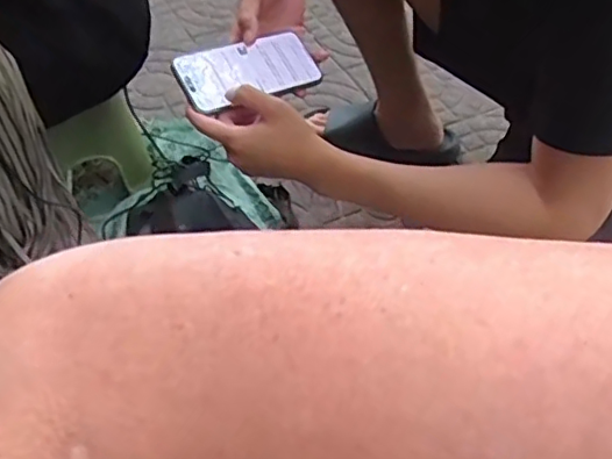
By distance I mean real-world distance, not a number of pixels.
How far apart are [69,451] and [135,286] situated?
3.9cm

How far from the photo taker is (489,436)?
115 mm

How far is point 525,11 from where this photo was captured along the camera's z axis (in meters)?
0.71

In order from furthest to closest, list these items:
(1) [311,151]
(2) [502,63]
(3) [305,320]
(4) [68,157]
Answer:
(4) [68,157] > (2) [502,63] > (1) [311,151] > (3) [305,320]

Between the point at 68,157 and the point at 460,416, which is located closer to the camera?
the point at 460,416

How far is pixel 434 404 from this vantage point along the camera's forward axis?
122 millimetres

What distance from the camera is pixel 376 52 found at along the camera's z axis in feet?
3.34

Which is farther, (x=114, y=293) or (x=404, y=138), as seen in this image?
(x=404, y=138)

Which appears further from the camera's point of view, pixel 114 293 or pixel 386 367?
pixel 114 293

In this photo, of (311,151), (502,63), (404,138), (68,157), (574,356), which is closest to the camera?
(574,356)

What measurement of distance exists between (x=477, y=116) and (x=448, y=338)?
1.19 meters

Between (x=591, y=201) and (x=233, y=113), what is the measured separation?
351 millimetres

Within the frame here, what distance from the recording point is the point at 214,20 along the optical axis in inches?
56.93

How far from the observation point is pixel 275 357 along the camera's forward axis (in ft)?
0.46

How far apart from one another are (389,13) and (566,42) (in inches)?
12.69

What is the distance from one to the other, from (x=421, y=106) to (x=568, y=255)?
977mm

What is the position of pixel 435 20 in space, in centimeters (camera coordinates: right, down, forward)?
(18.4, -29.7, 93.6)

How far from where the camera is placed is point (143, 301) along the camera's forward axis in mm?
155

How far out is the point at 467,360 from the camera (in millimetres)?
122

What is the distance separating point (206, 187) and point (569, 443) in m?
1.01

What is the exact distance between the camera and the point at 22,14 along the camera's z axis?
930 mm

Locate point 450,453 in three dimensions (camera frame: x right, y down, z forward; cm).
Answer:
(2.6, 4.0, 11.7)

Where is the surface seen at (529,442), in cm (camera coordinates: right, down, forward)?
(3.8, 3.6, 11.2)
